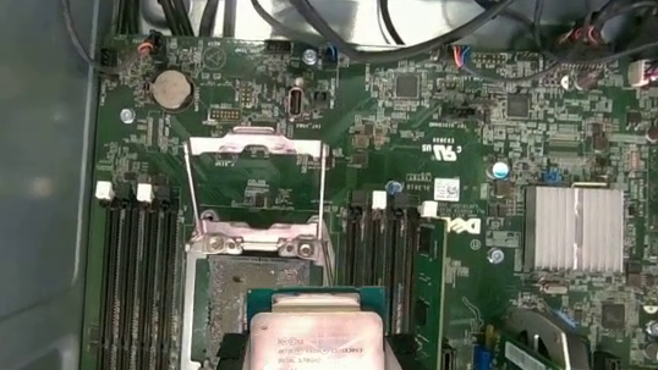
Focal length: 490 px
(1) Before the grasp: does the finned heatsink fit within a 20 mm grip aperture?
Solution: no
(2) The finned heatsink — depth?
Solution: I'd say 235 mm.
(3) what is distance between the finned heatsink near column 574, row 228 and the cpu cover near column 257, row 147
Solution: Around 161 mm, point to point.
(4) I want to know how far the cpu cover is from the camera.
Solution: Its depth is about 248 mm.
